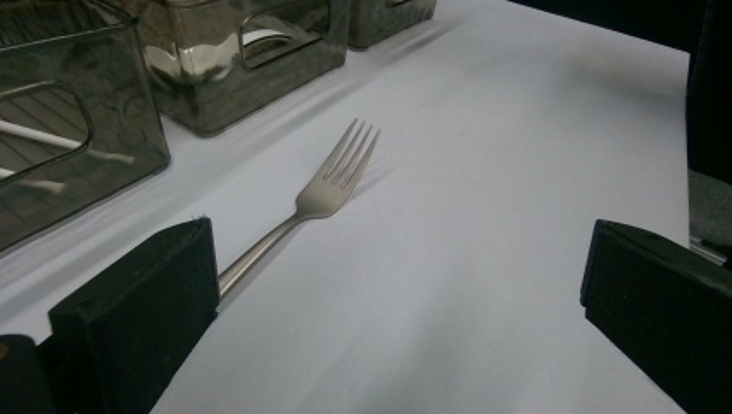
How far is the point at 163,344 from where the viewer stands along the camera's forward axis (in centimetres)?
6.8

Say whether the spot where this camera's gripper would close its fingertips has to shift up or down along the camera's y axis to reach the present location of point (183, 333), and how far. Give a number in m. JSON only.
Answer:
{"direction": "down", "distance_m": 0.018}

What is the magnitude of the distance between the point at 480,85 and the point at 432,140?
10.5cm

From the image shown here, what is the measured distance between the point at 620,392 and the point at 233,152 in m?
0.224

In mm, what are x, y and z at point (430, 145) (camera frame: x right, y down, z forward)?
(43, -41, 253)

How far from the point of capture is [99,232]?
17.2 cm

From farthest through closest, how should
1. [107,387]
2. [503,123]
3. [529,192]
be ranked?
1. [503,123]
2. [529,192]
3. [107,387]

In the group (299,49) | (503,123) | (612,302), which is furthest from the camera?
(503,123)

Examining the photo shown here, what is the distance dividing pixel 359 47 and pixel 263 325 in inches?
10.55

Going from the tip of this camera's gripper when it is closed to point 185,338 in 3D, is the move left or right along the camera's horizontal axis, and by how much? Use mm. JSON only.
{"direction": "left", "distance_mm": 46}

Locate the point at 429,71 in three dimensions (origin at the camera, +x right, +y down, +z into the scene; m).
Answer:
(0.055, -0.119, 0.328)

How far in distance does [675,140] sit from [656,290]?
1.022 feet

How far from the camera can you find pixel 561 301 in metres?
0.180

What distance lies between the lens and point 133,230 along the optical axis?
17.6 centimetres

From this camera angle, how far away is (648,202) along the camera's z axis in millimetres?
241

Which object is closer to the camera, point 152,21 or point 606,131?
point 152,21

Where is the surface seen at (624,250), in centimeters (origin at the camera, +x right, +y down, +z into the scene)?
(5.2, 0.9, 7.5)

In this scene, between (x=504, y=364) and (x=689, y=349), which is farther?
(x=504, y=364)

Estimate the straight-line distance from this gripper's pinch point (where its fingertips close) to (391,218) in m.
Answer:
0.089

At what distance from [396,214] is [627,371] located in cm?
12.5

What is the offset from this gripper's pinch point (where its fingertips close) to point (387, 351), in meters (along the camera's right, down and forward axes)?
(-0.001, 0.051, 0.038)

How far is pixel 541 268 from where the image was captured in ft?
0.631

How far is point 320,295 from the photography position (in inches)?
6.48

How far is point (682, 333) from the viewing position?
66 mm

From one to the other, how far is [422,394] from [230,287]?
0.090m

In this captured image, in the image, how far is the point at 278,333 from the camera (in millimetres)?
150

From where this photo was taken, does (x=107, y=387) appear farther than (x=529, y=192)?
No
